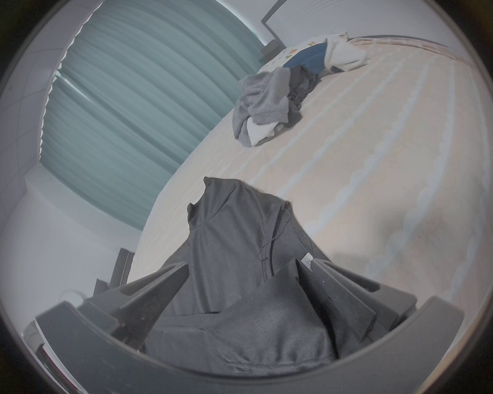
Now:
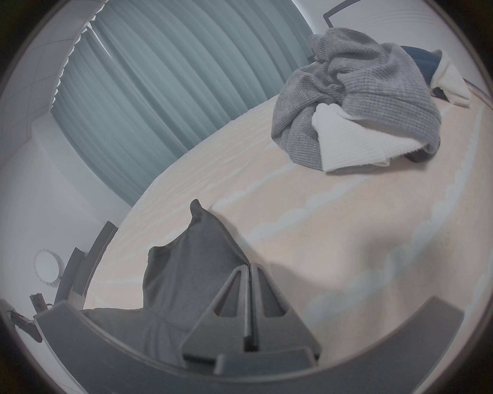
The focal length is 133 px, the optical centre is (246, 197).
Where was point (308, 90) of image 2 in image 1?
[243, 113]
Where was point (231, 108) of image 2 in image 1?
[207, 120]
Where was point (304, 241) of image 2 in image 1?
[247, 169]
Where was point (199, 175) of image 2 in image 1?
[200, 172]
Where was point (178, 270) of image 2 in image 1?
[205, 205]
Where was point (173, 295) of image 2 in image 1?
[206, 212]
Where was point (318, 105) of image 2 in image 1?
[248, 119]
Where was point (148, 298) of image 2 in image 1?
[193, 223]
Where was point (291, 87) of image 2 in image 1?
[236, 111]
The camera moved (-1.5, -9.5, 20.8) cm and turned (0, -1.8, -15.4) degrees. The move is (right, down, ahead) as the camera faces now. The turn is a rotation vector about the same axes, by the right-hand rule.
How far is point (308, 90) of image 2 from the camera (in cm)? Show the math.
Match in image 1: (243, 113)
Lens distortion: too large to triangulate
Depth by eye ≈ 13.5 cm
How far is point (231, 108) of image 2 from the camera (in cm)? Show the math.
Match in image 1: (207, 120)
Lens distortion: too large to triangulate
Depth by eye ≈ 104.0 cm
